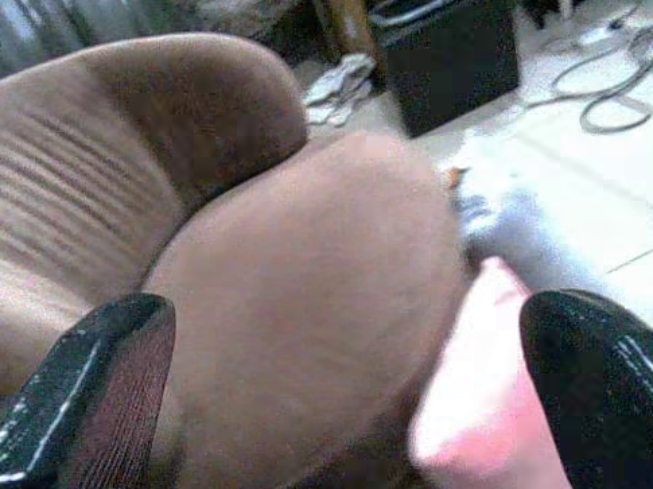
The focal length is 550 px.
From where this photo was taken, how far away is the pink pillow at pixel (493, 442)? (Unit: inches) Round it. I'd estimate 23 in.
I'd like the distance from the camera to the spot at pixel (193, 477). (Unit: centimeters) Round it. 62 cm.
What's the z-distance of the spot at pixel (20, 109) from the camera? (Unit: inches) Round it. Looks like 35 in.
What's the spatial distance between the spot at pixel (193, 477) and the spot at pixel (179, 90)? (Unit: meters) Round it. ~0.69 m
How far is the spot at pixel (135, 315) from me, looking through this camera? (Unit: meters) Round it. About 0.08 m from the camera.
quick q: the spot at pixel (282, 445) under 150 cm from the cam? yes
